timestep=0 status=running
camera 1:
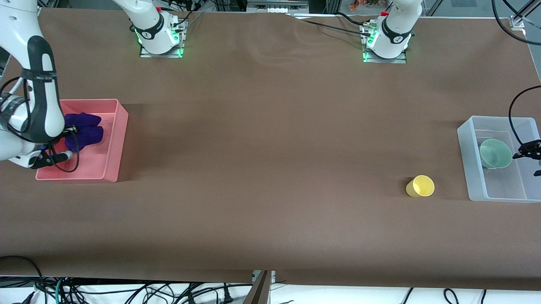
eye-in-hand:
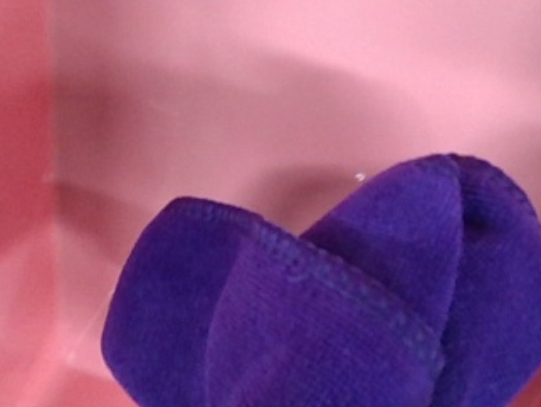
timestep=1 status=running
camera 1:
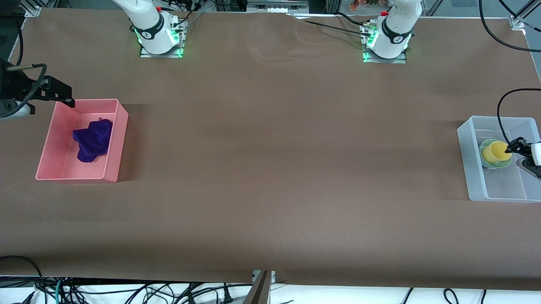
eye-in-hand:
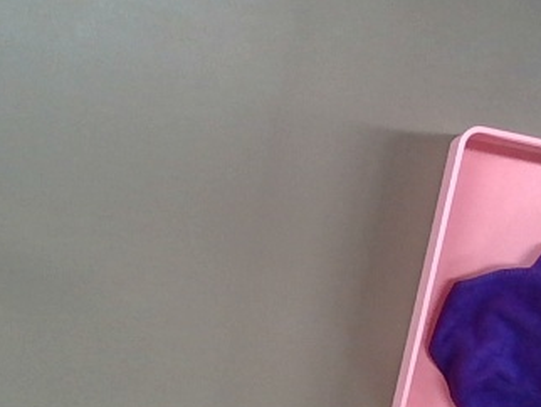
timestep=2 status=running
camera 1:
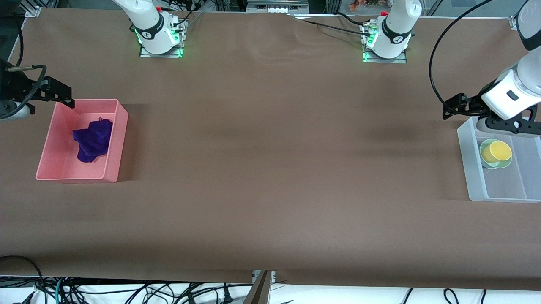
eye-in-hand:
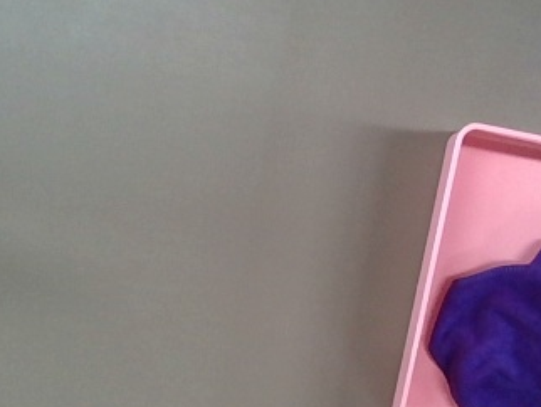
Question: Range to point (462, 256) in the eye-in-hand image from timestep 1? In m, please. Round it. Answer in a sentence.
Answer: Seen from the camera, point (462, 256) in the eye-in-hand image from timestep 1 lies at a depth of 0.58 metres.

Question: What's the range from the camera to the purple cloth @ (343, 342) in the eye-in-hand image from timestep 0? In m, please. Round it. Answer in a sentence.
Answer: Looking through the camera, the purple cloth @ (343, 342) in the eye-in-hand image from timestep 0 is about 0.11 metres away.

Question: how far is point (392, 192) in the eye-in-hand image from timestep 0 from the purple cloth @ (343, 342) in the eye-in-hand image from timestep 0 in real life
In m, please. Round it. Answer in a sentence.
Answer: Measured point to point, the purple cloth @ (343, 342) in the eye-in-hand image from timestep 0 and point (392, 192) in the eye-in-hand image from timestep 0 are 0.04 metres apart.

